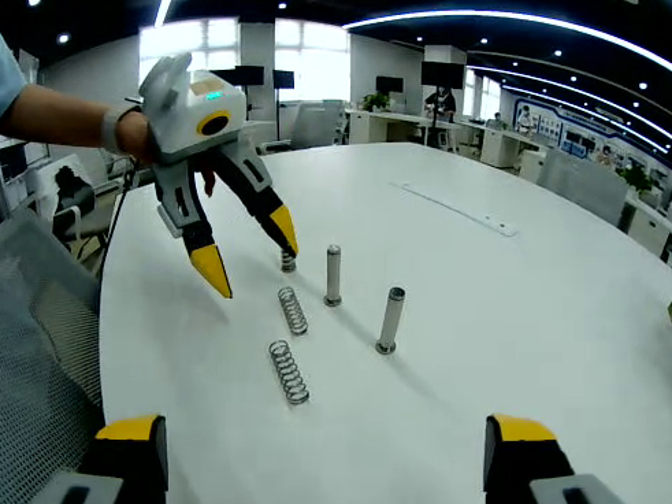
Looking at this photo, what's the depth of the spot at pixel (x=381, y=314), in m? 0.267 metres
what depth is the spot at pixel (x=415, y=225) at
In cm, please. 44.5 centimetres
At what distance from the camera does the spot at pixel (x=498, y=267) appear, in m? 0.348 metres
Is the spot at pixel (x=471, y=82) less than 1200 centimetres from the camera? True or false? true
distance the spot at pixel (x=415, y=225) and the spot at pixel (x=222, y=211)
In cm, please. 32.6 centimetres
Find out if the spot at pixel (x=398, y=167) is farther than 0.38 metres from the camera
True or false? true
